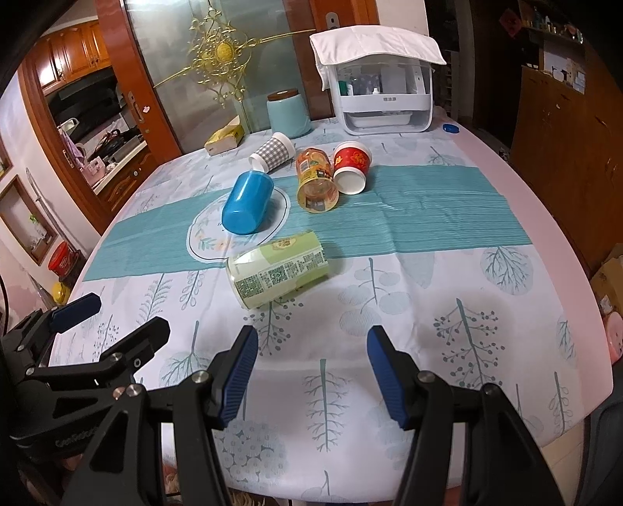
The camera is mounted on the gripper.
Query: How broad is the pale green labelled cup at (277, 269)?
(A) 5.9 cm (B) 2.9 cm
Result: A
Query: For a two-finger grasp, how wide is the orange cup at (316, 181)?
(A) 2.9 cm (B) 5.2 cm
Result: B
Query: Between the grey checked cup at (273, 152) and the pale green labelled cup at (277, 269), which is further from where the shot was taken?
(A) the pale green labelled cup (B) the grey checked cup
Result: B
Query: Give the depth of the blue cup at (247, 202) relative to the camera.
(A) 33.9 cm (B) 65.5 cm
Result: A
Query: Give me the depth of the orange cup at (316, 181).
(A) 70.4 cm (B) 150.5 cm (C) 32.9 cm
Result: C
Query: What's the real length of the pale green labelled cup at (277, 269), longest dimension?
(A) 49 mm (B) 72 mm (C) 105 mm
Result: C
